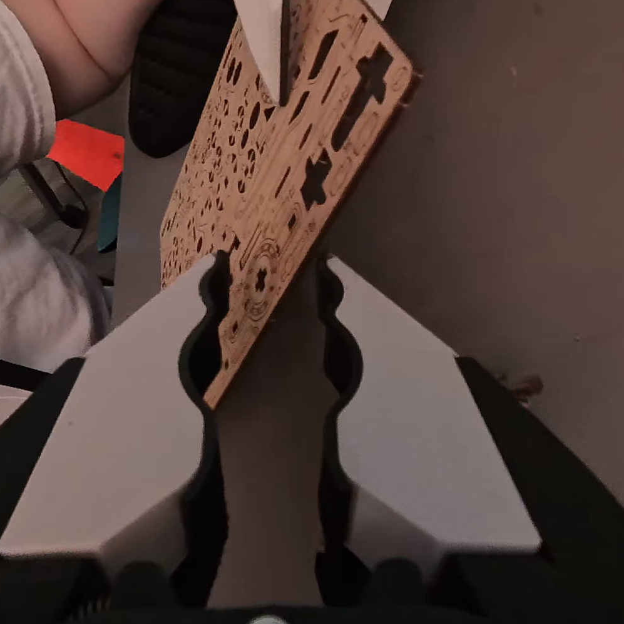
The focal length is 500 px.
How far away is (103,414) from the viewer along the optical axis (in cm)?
8.0

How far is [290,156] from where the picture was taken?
0.487 feet

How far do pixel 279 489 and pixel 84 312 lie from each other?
0.225m

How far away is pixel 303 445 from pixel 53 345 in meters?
0.215

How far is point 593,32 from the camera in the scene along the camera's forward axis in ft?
0.537

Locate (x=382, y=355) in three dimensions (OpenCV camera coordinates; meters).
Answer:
(0.013, 0.008, 0.096)

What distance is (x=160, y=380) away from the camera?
0.286 feet

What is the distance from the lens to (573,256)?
15.4cm

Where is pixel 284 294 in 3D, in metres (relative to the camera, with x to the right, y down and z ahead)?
(-0.009, -0.005, 0.143)

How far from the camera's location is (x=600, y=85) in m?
0.159

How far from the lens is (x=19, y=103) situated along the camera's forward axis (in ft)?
1.090

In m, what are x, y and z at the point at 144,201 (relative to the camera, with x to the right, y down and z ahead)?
(-0.117, -0.076, 0.336)

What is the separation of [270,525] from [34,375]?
0.188 m

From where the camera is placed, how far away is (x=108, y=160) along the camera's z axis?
180.6cm

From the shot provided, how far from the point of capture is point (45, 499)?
0.220 feet
